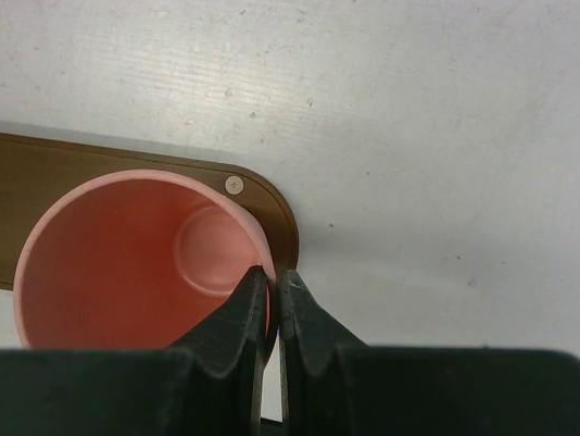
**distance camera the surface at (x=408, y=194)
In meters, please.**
0.282 meters

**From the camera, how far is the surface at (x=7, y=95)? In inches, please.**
11.2 inches

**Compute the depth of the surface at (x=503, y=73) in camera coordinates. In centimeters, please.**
27.1 centimeters

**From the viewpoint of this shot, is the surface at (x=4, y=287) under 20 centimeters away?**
no

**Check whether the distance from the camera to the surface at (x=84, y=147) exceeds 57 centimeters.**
no

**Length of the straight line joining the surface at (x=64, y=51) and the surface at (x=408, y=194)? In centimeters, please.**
24.6 centimeters

